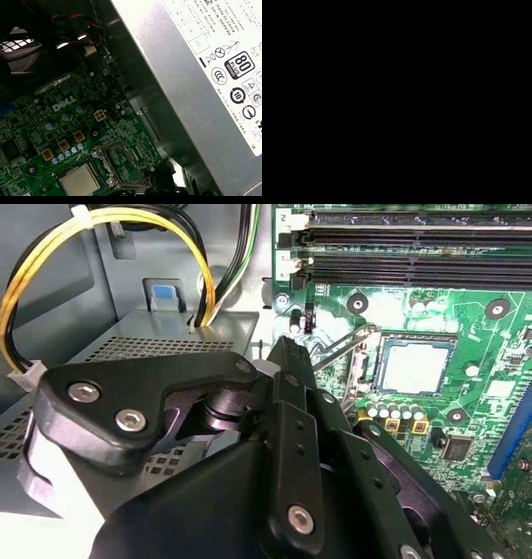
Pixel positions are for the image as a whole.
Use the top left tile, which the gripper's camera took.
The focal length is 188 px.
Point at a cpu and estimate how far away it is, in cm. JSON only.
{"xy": [79, 183], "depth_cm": 19.4}
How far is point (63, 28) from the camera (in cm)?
16.2
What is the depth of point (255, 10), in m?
0.08
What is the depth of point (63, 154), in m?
0.20
